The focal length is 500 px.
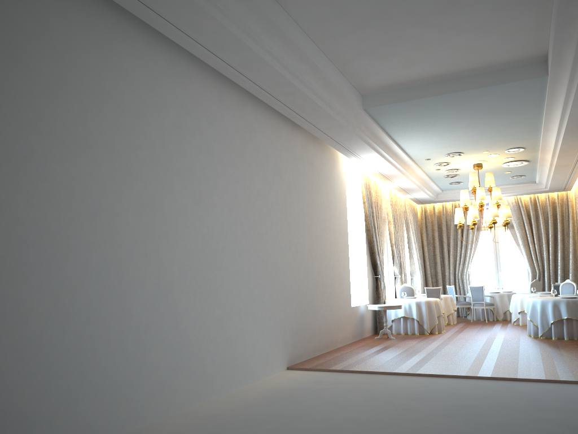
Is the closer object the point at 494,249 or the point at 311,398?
the point at 311,398

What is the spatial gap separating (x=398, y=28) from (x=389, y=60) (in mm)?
956

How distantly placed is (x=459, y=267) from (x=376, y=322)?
6.01 m

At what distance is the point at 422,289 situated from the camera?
55.6ft

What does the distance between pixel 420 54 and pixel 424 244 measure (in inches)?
466

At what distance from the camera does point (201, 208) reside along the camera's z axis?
20.4 ft

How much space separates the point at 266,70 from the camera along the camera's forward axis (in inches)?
255

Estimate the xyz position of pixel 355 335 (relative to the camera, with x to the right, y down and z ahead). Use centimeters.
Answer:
(149, 268, 1127)

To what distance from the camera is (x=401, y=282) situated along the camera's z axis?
15011 mm

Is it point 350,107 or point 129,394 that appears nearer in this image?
point 129,394

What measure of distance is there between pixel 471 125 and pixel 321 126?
325 centimetres

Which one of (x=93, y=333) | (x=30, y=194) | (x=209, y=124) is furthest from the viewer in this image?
(x=209, y=124)

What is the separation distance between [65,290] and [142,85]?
2359 mm

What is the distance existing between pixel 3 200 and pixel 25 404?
62.1 inches

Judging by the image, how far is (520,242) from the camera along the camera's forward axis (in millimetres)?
16827

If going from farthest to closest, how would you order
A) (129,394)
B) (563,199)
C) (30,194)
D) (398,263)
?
1. (563,199)
2. (398,263)
3. (129,394)
4. (30,194)

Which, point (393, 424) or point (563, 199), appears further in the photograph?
point (563, 199)

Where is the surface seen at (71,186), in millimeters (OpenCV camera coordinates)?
(-1922, -272, 4434)

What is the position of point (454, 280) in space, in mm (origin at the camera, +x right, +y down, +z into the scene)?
(5874, 2232, 17748)

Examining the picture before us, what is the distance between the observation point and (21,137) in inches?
158

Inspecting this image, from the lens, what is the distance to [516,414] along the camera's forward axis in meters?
5.01

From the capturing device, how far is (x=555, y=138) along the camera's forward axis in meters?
10.4

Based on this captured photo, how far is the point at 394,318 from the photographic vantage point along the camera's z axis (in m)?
12.4
